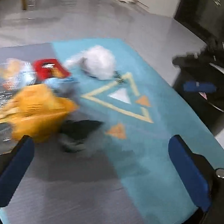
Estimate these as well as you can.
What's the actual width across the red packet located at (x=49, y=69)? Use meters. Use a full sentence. The physical width of the red packet located at (x=49, y=69) comes out to 0.055 m.
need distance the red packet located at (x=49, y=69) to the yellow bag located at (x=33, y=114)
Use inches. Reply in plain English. Straight-line distance, the red packet located at (x=49, y=69) to the yellow bag located at (x=33, y=114): 5.0 in.
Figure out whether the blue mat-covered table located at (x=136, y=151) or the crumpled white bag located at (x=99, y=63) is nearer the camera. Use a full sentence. Comparing the crumpled white bag located at (x=99, y=63) and the blue mat-covered table located at (x=136, y=151), the smaller distance from the camera belongs to the blue mat-covered table.
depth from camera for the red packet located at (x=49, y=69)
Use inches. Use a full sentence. The red packet located at (x=49, y=69) is at a depth of 12.2 in.
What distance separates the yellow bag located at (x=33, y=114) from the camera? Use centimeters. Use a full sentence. In this image, the depth of the yellow bag located at (x=33, y=114) is roughly 20.2 cm.
